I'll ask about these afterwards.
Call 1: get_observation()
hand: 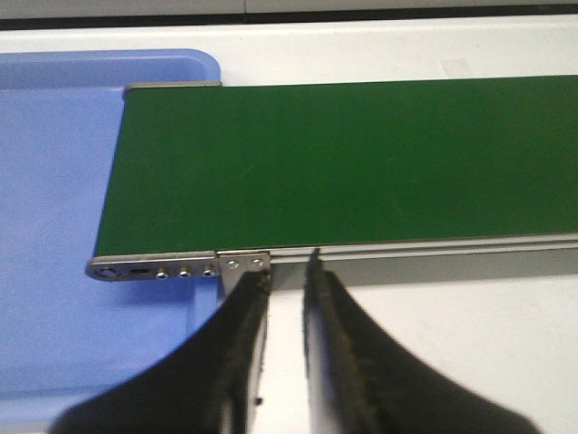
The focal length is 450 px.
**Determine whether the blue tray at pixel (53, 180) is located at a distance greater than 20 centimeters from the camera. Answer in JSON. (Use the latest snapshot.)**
{"result": true}

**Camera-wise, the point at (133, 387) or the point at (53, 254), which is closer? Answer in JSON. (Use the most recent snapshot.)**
{"result": "point at (133, 387)"}

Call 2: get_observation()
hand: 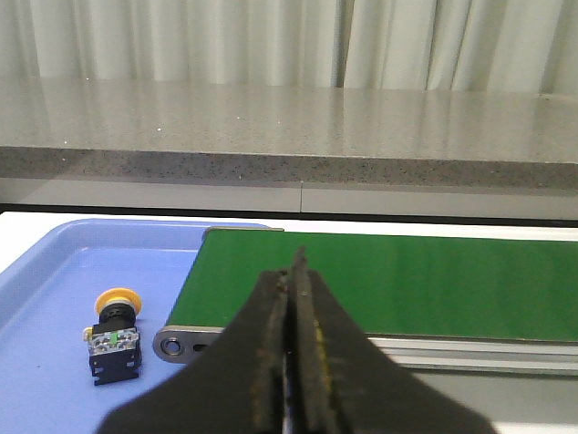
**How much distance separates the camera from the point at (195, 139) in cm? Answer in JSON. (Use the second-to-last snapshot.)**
{"result_cm": 33.1}

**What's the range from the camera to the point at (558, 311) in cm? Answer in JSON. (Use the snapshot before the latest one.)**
{"result_cm": 34.4}

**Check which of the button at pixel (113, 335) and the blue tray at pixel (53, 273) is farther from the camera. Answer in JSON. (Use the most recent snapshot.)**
{"result": "blue tray"}

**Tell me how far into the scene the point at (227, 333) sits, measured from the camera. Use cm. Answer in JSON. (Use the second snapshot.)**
{"result_cm": 8.5}

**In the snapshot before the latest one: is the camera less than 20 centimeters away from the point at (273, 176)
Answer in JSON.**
{"result": false}

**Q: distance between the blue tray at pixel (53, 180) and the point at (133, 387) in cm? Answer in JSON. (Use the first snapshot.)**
{"result_cm": 36.9}

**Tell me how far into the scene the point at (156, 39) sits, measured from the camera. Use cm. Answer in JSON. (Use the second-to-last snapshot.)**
{"result_cm": 49.1}

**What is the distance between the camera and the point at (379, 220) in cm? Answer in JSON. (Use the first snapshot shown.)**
{"result_cm": 30.0}

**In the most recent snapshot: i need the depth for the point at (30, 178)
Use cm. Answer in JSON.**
{"result_cm": 61.4}

